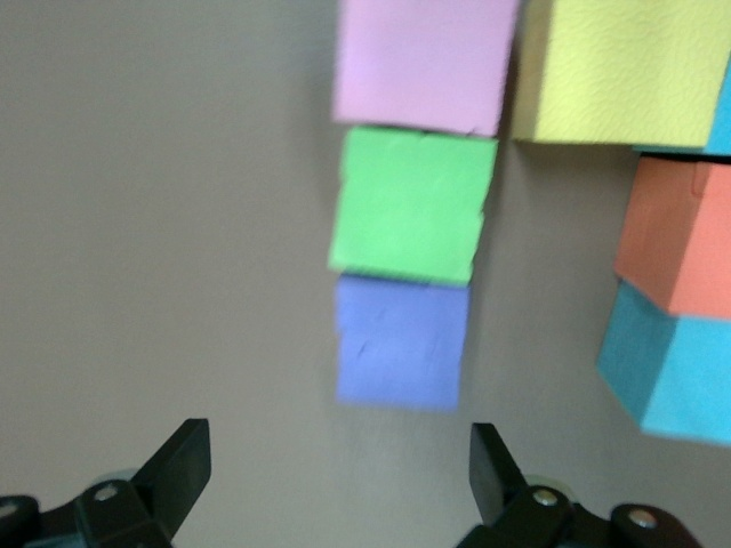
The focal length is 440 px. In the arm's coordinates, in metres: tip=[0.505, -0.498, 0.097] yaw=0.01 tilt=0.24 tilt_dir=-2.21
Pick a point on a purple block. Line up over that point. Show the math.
Purple block: pixel (403, 340)
Where the gripper would land: (359, 389)
Offset right in the picture ~ 0.020 m
Offset up in the picture ~ 0.025 m
Picture right, in the arm's axes = (cos(yaw), sin(yaw)) = (cos(0.01), sin(0.01)) = (1.000, 0.010)
Picture up, in the arm's axes = (-sin(yaw), cos(yaw)) = (-0.010, 1.000)
Move = offset right * picture right + offset up * picture up = 0.020 * (1.000, 0.010) + 0.025 * (-0.010, 1.000) = (0.020, 0.025) m
New position = tip + move = (0.505, -0.498) + (0.020, 0.025) = (0.525, -0.473) m
Length of the move = sqrt(0.020**2 + 0.025**2) = 0.032 m
Lined up before the move (within 0.02 m)? 0.032 >= 0.02, so no
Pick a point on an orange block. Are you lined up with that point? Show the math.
Orange block: pixel (683, 234)
Where the gripper would land: (359, 389)
Offset right in the picture ~ 0.131 m
Offset up in the picture ~ 0.071 m
Picture right, in the arm's axes = (cos(yaw), sin(yaw)) = (cos(0.01), sin(0.01)) = (1.000, 0.010)
Picture up, in the arm's axes = (-sin(yaw), cos(yaw)) = (-0.010, 1.000)
Move = offset right * picture right + offset up * picture up = 0.131 * (1.000, 0.010) + 0.071 * (-0.010, 1.000) = (0.130, 0.072) m
New position = tip + move = (0.505, -0.498) + (0.130, 0.072) = (0.635, -0.426) m
Length of the move = sqrt(0.130**2 + 0.072**2) = 0.149 m
Lined up (within 0.02 m)? 0.149 >= 0.02, so no
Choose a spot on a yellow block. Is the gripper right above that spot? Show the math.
Yellow block: pixel (623, 69)
Where the gripper would land: (359, 389)
Offset right in the picture ~ 0.097 m
Offset up in the picture ~ 0.131 m
Picture right, in the arm's axes = (cos(yaw), sin(yaw)) = (cos(0.01), sin(0.01)) = (1.000, 0.010)
Picture up, in the arm's axes = (-sin(yaw), cos(yaw)) = (-0.010, 1.000)
Move = offset right * picture right + offset up * picture up = 0.097 * (1.000, 0.010) + 0.131 * (-0.010, 1.000) = (0.096, 0.132) m
New position = tip + move = (0.505, -0.498) + (0.096, 0.132) = (0.601, -0.366) m
Length of the move = sqrt(0.096**2 + 0.132**2) = 0.163 m
Lined up (within 0.02 m)? 0.163 >= 0.02, so no
